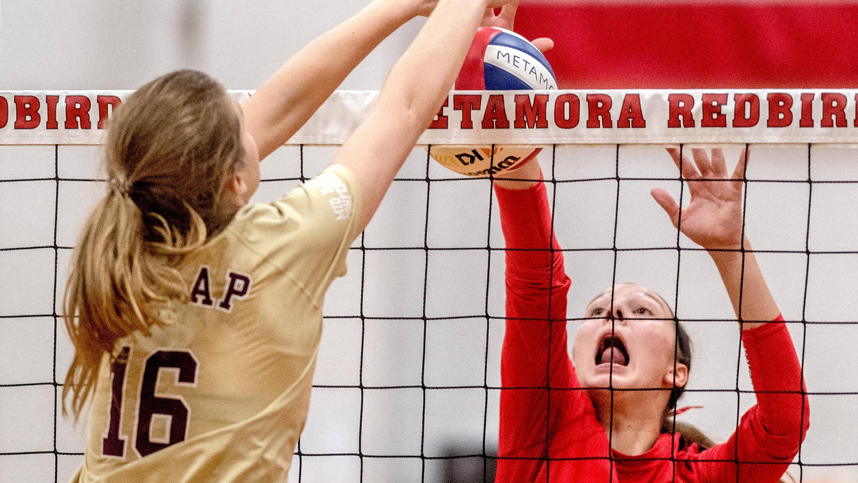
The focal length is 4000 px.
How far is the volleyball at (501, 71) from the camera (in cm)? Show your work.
Opposite edges: (526, 38), (474, 176)
Real size ≈ 19.9 cm
Apparent size = √((526 − 474)² + (176 − 38)²) = 147 px
Depth = focal length × real size / apparent size = 4000 × 19.9 / 147 = 541.5 cm
